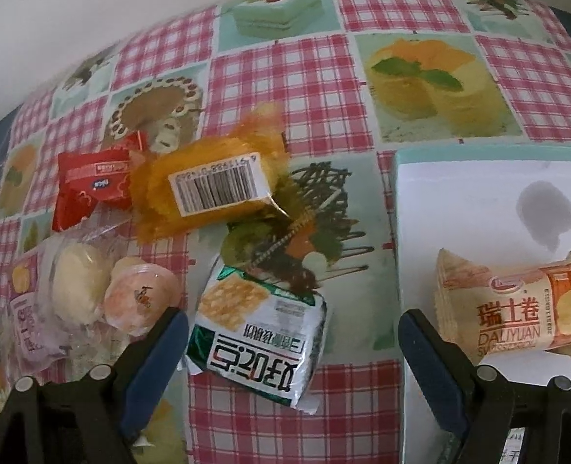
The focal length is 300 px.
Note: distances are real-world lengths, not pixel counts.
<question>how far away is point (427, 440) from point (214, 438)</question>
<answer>Best guess: 4.8 inches.</answer>
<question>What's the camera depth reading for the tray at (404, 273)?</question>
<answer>Maybe 6.1 inches.</answer>
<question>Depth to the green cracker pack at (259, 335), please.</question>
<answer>I'd estimate 5.4 inches.</answer>
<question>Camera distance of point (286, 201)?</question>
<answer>Somewhere near 7.3 inches.</answer>
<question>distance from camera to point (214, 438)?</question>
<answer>Maybe 5.8 inches.</answer>
